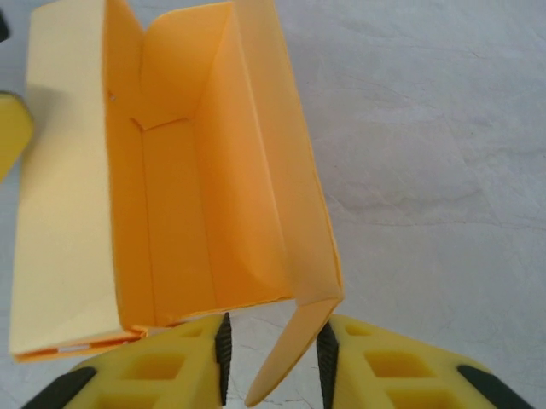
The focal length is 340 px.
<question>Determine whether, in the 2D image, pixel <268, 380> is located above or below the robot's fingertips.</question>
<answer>below</answer>
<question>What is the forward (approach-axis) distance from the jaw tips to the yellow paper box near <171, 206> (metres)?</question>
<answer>0.122 metres</answer>
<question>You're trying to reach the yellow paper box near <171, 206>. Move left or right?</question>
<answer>left</answer>
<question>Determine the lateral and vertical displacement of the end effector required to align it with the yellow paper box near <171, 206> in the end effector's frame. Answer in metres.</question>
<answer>left 0.064 metres, down 0.022 metres</answer>
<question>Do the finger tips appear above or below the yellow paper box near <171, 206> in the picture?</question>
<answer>below</answer>
